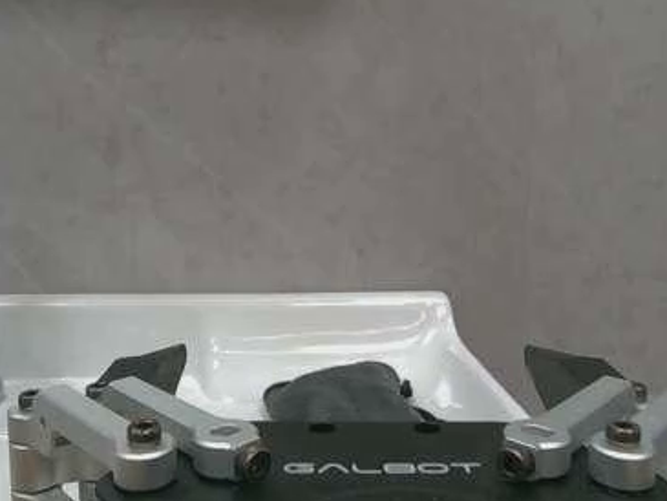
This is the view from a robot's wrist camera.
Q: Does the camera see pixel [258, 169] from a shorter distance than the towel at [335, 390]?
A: No
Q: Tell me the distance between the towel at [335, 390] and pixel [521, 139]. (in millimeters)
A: 305
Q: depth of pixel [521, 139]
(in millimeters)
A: 664
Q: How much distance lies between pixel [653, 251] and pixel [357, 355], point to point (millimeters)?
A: 316
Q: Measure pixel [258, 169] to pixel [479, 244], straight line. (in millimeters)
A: 220
